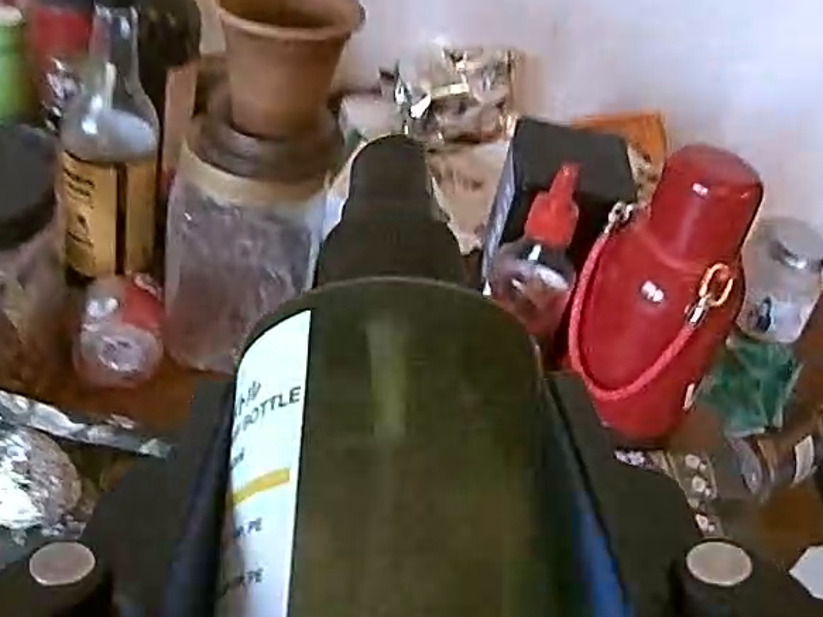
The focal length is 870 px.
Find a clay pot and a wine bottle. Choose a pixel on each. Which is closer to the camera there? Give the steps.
Clay pot: at (285, 26), depth ~ 48.8 cm
Wine bottle: at (167, 7), depth ~ 56.0 cm
Depths: 48.8 < 56.0
Answer: clay pot
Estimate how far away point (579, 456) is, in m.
0.094
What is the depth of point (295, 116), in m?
0.487
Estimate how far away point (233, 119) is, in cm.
49.3
